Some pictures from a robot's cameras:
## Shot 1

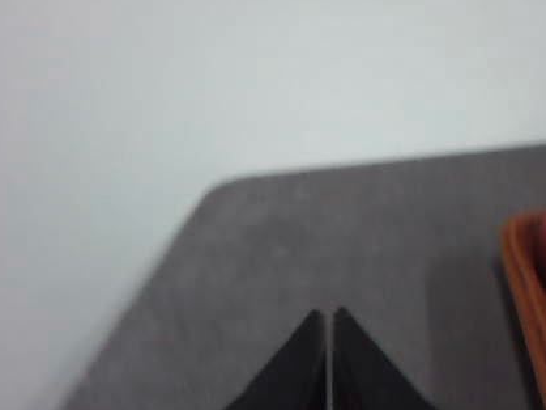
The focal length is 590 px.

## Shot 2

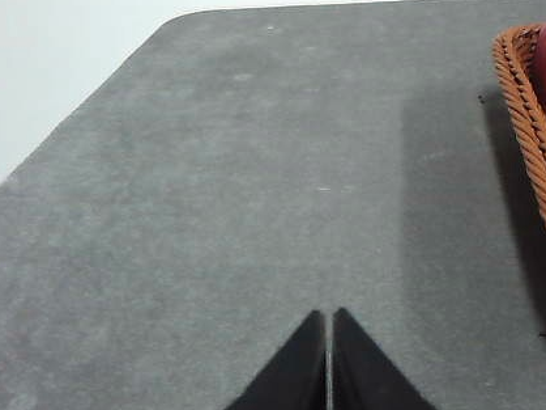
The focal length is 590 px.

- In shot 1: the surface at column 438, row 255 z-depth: 55.1 cm
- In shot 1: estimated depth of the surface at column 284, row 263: 59.9 cm
